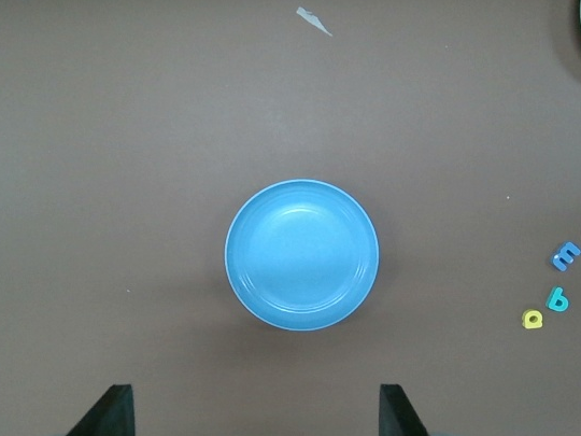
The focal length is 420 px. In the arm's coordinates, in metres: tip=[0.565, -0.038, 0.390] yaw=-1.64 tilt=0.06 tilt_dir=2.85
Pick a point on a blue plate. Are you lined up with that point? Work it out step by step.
Blue plate: pixel (300, 242)
Going straight down, the gripper lands at: (280, 239)
Gap right in the image ≈ 0.026 m
Gap up in the image ≈ -0.004 m
Image right, in the arm's axes = (cos(yaw), sin(yaw)) = (cos(-1.64), sin(-1.64)) = (-0.069, -0.998)
Image up, in the arm's axes = (-sin(yaw), cos(yaw)) = (0.998, -0.069)
Move = gap right * image right + gap up * image up = 0.026 * (-0.069, -0.998) + (-0.004) * (0.998, -0.069) = (-0.006, -0.026) m
Goal = tip + move = (0.565, -0.038) + (-0.006, -0.026) = (0.559, -0.064) m
Length of the move = sqrt((-0.006)^2 + (-0.026)^2) = 0.027 m
Lined up (within 0.02 m)? 0.027 >= 0.02, so no
